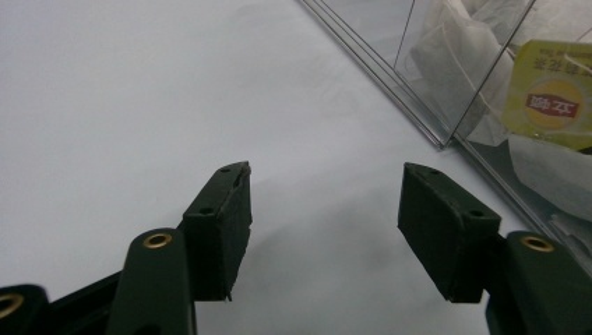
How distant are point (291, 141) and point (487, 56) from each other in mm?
86

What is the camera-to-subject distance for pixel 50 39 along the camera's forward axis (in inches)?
7.77

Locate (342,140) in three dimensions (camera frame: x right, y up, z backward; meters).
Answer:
(0.023, 0.013, -0.148)

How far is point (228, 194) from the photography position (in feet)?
0.249

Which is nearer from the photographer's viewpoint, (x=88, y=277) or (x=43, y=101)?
(x=88, y=277)

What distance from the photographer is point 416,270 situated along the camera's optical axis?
11.1 centimetres

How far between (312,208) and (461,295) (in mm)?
66

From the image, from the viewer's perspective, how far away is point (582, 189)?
3.77 inches

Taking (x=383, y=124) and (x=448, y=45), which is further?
(x=383, y=124)

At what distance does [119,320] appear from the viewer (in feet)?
0.148

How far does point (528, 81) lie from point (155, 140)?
0.154 m

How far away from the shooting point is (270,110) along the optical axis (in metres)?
0.159

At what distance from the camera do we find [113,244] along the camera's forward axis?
0.382 feet

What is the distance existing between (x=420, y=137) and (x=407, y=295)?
0.077 meters

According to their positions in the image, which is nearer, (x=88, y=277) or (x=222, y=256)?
(x=222, y=256)

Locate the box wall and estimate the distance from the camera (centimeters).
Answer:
(419, 63), 14.3 centimeters

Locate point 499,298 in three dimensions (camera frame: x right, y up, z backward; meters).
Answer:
(0.041, -0.026, -0.061)

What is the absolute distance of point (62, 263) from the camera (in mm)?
112
